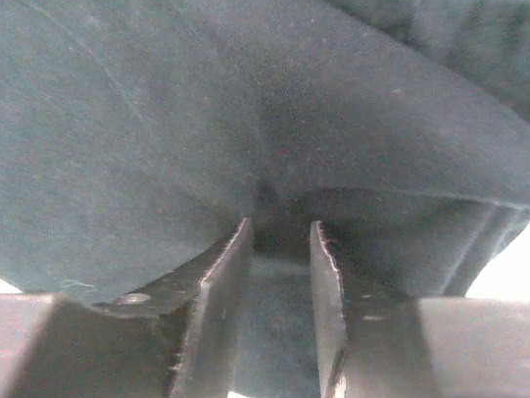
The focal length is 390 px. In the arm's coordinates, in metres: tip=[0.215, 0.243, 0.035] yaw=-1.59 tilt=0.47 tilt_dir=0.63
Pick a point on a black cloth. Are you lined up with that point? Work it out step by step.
Black cloth: pixel (227, 94)
Going straight down, the gripper lands at: (280, 230)
Offset right in the image ≈ -0.015 m
Offset up in the image ≈ 0.054 m
Image right, in the arm's axes = (cos(yaw), sin(yaw)) = (cos(-1.59), sin(-1.59)) = (-0.019, -1.000)
Image up, in the arm's axes = (-sin(yaw), cos(yaw)) = (1.000, -0.019)
Move = offset right · image right + offset up · image up = -0.015 · (-0.019, -1.000) + 0.054 · (1.000, -0.019) = (0.054, 0.014) m
Goal = tip + move = (0.215, 0.243) + (0.054, 0.014) = (0.269, 0.257) m
Length of the move = √(0.054² + 0.014²) = 0.056 m
Lined up (within 0.02 m)? 0.056 ≥ 0.02, so no
